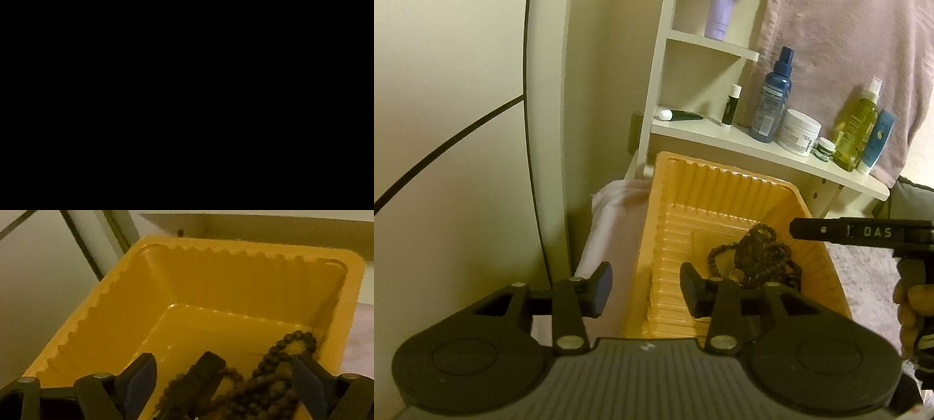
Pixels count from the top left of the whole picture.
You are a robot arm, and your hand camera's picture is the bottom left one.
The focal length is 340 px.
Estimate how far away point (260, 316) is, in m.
0.300
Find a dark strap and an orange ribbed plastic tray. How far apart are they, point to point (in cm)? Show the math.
Dark strap: at (189, 400), depth ≈ 21.3 cm
Orange ribbed plastic tray: at (179, 278), depth ≈ 32.1 cm
Offset in the image plane ≈ 8.3 cm
Depth offset = 32.1 − 21.3 = 10.8 cm
Straight-line distance = √(offset in the image plane² + depth offset²) = √(8.3² + 10.8²) = 13.6 cm
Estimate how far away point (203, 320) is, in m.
0.318
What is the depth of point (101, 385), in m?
0.089
